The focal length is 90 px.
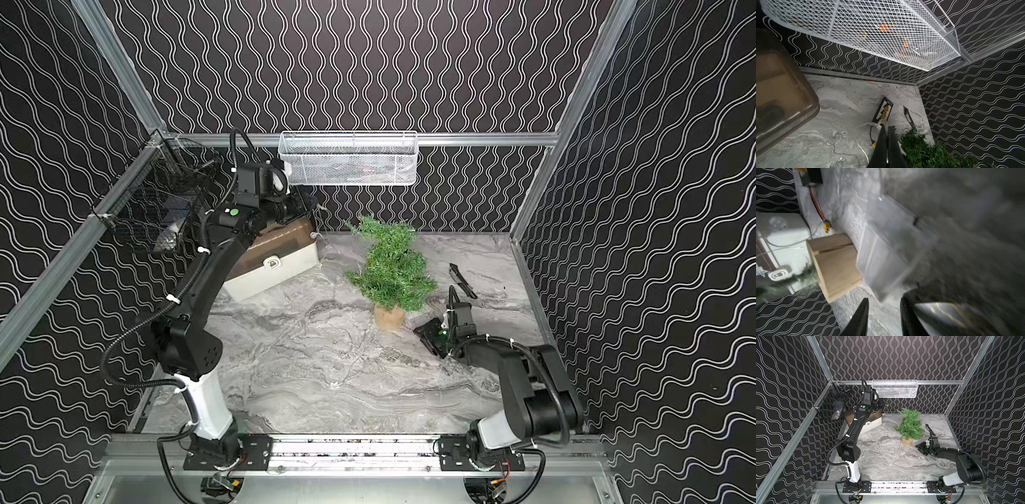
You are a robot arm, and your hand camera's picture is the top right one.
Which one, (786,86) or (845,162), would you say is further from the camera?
(845,162)

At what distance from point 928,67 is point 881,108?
304 mm

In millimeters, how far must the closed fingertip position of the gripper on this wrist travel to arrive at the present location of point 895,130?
476

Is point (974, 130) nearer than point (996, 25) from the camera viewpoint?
No

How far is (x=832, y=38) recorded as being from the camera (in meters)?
0.142

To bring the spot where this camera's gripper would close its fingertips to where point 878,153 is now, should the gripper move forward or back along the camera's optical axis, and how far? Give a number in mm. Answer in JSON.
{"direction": "back", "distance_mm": 33}

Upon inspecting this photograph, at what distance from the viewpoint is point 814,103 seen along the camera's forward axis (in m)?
0.176

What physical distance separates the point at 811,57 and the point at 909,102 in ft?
1.955

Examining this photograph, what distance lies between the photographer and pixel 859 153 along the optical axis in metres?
0.370

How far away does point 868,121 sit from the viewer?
17.38 inches

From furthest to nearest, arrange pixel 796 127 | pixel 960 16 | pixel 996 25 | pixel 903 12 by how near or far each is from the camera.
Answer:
pixel 996 25
pixel 960 16
pixel 796 127
pixel 903 12

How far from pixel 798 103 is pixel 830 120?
230 millimetres

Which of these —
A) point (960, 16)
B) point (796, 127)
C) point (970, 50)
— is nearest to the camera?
point (796, 127)

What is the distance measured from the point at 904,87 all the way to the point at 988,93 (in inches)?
19.20

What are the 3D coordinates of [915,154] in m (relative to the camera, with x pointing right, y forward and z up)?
(0.067, 0.232, -0.175)

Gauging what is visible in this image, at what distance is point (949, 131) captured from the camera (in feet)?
2.206

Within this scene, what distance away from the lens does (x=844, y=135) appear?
364 mm

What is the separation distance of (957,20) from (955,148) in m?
0.721

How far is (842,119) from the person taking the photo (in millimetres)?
380

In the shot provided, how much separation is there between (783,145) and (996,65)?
98.1 cm

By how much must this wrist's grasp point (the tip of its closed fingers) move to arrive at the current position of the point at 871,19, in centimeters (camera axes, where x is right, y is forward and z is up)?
(-2.3, 3.2, 12.6)

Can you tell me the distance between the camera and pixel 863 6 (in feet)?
0.373

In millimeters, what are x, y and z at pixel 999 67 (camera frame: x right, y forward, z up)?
(620, 524, 61)

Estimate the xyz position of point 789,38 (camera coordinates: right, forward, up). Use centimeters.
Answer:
(-29.7, 28.2, 11.4)

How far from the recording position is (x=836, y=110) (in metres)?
0.379

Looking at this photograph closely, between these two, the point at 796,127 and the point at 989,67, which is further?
the point at 989,67

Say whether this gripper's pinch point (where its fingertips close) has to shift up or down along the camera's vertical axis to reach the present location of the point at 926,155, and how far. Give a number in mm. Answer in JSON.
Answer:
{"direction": "down", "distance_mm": 123}
